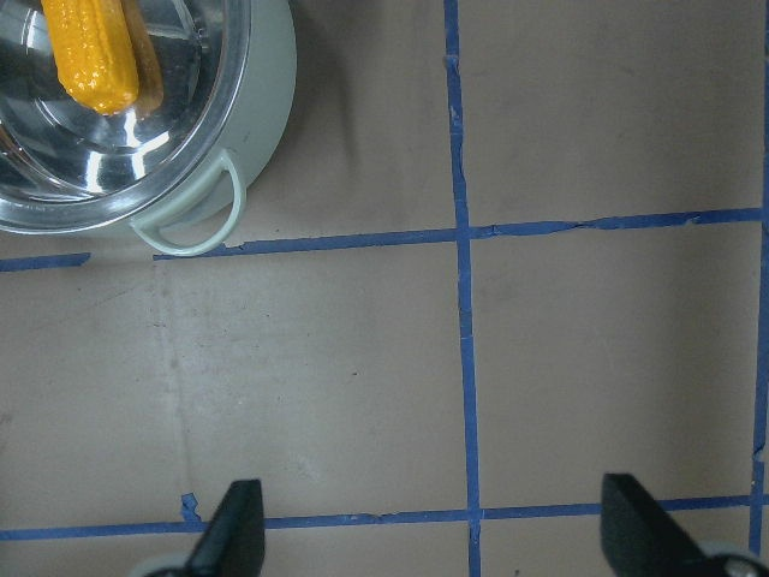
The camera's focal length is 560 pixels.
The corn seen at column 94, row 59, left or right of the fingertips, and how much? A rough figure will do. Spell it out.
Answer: left: one hundred ninety-two millimetres
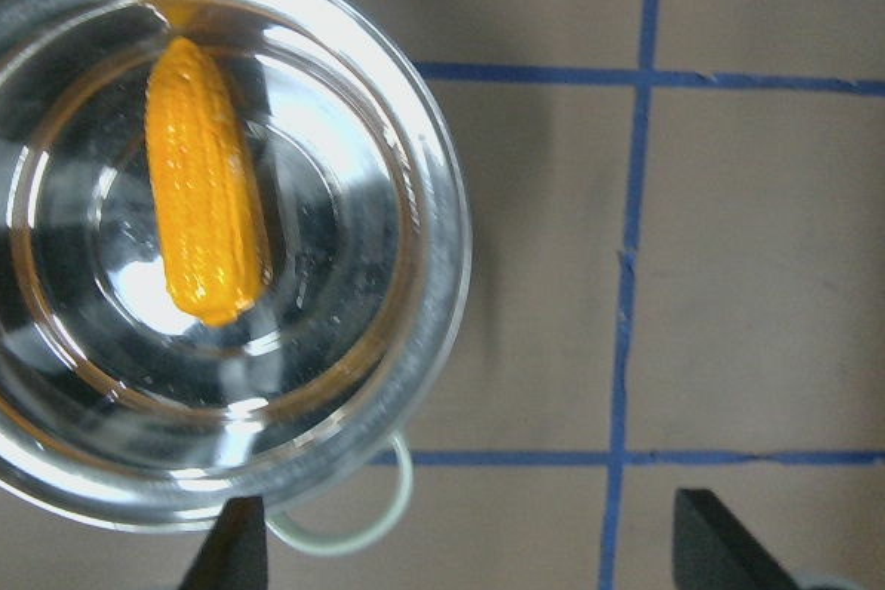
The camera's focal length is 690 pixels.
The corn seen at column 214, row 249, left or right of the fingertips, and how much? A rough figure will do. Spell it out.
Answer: left: one hundred four millimetres
